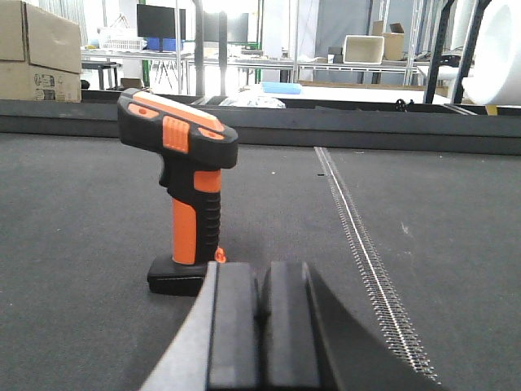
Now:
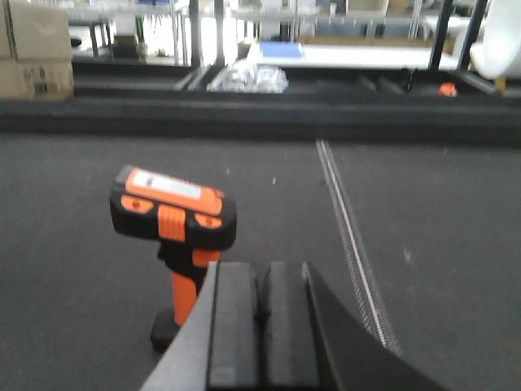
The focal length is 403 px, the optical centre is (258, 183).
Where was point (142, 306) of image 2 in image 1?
[140, 258]
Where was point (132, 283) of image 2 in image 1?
[130, 241]
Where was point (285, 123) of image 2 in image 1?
[284, 128]
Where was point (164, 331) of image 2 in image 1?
[161, 269]
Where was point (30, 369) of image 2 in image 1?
[22, 302]
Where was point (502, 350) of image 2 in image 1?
[504, 300]
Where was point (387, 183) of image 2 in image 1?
[385, 177]
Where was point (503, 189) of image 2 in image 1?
[499, 183]
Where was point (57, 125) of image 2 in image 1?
[63, 127]
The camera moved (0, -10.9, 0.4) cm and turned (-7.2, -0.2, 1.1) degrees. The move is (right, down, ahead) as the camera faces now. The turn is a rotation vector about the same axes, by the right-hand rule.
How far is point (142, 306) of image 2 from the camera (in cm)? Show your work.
Same point in image 1: (140, 258)
Lens distortion: small
Corrected for the turn = (140, 258) rotated by (7.2, 0.2, -1.1) degrees = (144, 209)
Disparity in y = 209 − 306 = -97 px
Pixels from centre = 209 − 183 = 26 px
Depth = (focal length × move down − pixels from centre × move ahead) ÷ disparity = (403 × (-10.9) − 26 × 0.4) ÷ (-97) = (-4392.7 − 10.4) ÷ (-97) = -4403.1 ÷ (-97) = 45.4 cm
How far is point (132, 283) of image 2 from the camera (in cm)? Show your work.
Same point in image 1: (130, 241)
Lens distortion: small
Corrected for the turn = (130, 241) rotated by (7.2, 0.2, -1.1) degrees = (134, 192)
Disparity in y = 192 − 283 = -91 px
Pixels from centre = 192 − 183 = 9 px
Depth = (focal length × move down − pixels from centre × move ahead) ÷ disparity = (403 × (-10.9) − 9 × 0.4) ÷ (-91) = (-4392.7 − 3.6) ÷ (-91) = -4396.3 ÷ (-91) = 48.3 cm
